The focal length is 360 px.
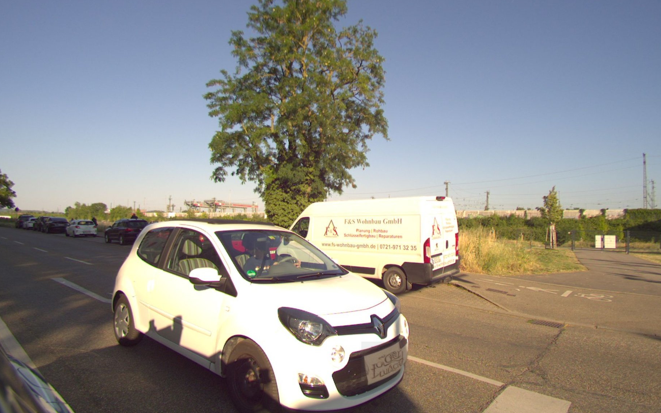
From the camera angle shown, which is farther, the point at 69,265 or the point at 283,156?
the point at 283,156

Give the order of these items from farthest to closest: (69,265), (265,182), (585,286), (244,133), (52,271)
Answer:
(244,133), (265,182), (69,265), (585,286), (52,271)

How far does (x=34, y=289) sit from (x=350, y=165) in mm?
15591

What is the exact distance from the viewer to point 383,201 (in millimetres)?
9565

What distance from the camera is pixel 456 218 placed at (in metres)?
10.1

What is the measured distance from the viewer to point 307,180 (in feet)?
70.8

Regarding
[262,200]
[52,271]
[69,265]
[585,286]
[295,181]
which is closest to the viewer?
[52,271]

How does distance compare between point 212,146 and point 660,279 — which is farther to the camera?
point 212,146

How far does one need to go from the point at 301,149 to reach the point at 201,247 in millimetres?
15018

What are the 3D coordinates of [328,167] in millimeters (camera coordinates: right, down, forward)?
(-89, -2167, 20497)

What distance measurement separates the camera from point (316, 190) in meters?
21.0

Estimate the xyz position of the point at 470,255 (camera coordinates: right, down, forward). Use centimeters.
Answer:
(497, 169, 1290)

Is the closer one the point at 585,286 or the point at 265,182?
the point at 585,286

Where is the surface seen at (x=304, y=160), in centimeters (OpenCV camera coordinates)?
(-149, -258, 2087)

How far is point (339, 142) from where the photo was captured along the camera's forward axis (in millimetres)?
20421

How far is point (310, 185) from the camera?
2199 cm

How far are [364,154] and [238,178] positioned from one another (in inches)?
311

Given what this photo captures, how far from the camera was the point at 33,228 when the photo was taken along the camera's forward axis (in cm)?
4125

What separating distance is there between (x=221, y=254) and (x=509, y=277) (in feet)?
33.0

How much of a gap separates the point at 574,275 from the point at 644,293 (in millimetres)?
3400

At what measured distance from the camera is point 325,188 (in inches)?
902

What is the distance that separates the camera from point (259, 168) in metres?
22.8

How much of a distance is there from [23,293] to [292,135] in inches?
663
